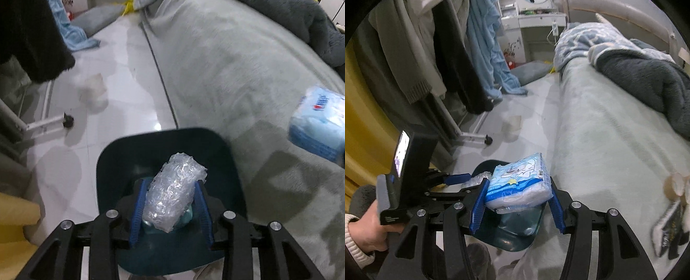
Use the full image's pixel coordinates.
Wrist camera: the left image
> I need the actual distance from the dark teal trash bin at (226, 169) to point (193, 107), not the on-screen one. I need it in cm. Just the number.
15.9
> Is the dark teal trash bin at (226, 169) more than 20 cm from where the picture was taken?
yes
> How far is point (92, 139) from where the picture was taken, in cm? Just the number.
52.2
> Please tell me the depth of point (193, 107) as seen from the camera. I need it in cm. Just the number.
35.4
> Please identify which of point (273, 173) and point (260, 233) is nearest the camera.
point (260, 233)
